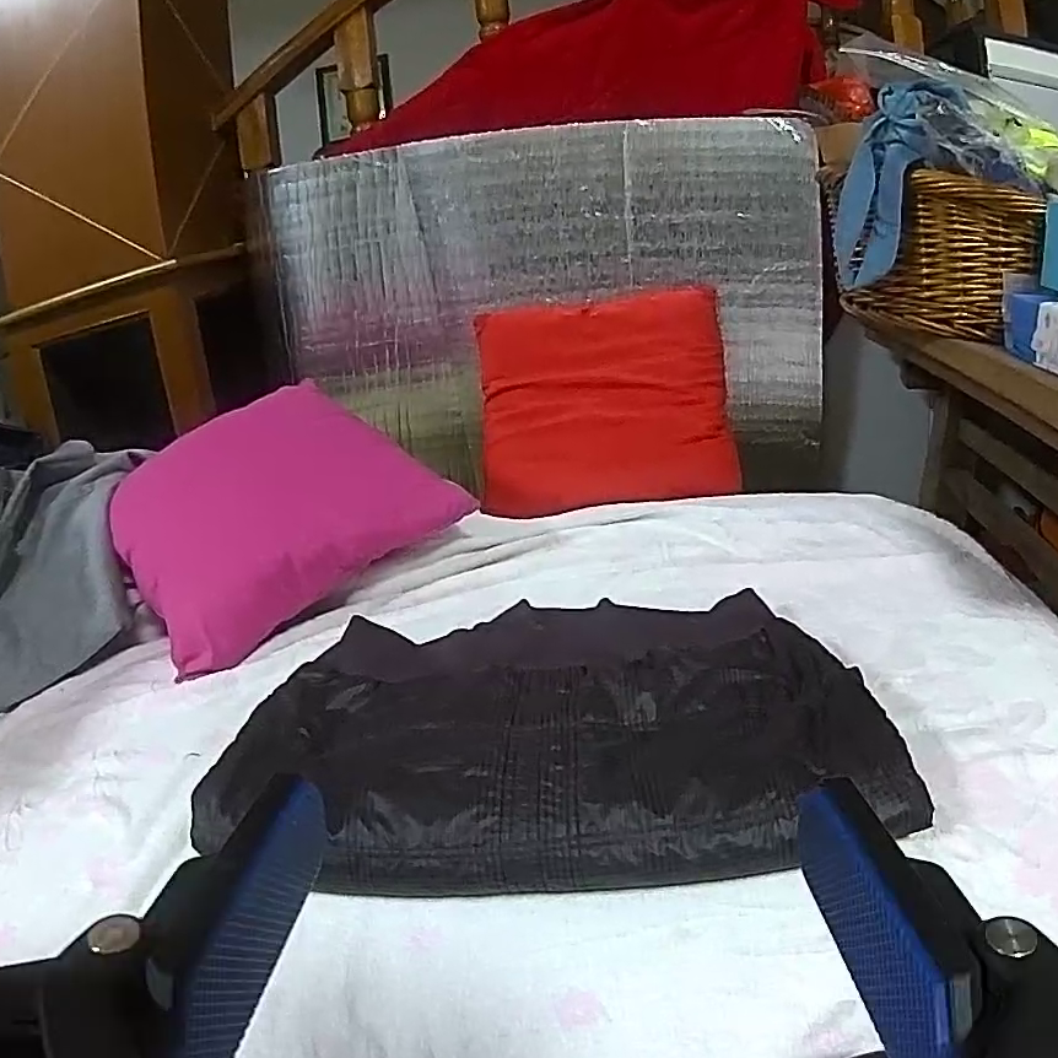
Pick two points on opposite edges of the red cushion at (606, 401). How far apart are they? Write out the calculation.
True size ≈ 40.0 cm
Opposite edges: (480, 416), (727, 388)
Apparent size = √((727 - 480)² + (416 - 388)²) = 249 px
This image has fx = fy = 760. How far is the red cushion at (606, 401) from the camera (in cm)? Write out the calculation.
Distance = focal length × true size / apparent size = 760 × 40.0 / 249 = 122.1 cm
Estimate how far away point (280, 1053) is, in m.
0.383
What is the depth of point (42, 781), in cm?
61.6
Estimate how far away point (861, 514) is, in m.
0.961
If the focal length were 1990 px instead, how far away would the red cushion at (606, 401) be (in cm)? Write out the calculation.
Distance = focal length × true size / apparent size = 1990 × 40.0 / 249 = 319.7 cm
